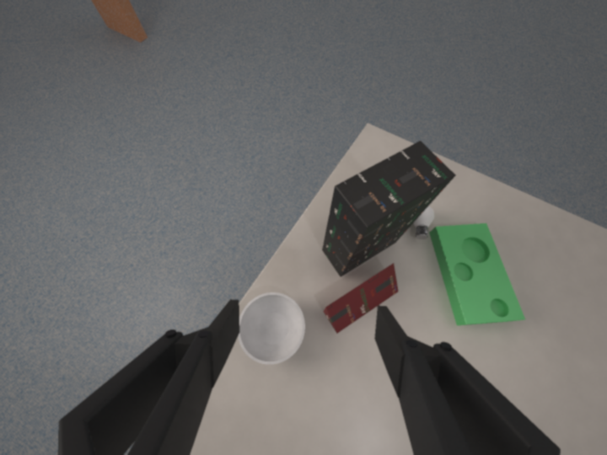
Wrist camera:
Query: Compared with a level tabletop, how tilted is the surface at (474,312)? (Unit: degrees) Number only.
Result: 0
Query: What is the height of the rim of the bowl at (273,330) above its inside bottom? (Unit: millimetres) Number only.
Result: 28
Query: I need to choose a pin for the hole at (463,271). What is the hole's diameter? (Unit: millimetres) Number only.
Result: 26
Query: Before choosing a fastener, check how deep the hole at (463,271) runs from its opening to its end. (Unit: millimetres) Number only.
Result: 6
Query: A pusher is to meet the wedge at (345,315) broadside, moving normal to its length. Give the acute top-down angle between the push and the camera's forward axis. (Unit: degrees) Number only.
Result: 32
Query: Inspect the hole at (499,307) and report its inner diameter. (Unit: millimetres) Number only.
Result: 23
